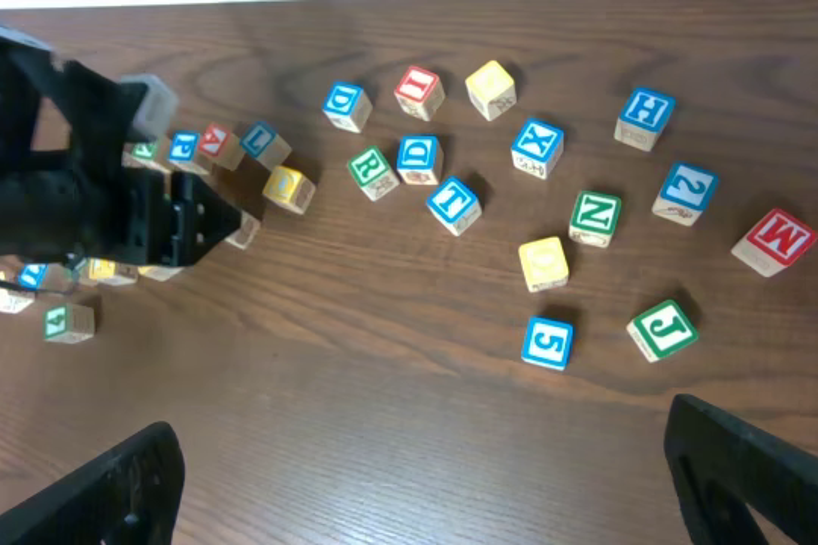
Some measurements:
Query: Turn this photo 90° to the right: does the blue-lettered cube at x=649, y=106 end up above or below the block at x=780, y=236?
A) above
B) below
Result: A)
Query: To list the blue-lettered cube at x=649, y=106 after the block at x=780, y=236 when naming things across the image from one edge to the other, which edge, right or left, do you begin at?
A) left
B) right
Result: B)
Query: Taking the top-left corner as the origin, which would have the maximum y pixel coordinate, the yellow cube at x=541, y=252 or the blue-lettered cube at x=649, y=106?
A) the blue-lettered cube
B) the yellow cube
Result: B)
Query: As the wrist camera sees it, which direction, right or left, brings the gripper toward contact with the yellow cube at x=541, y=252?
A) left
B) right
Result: B)
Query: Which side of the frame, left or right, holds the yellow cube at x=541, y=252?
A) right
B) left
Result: A)
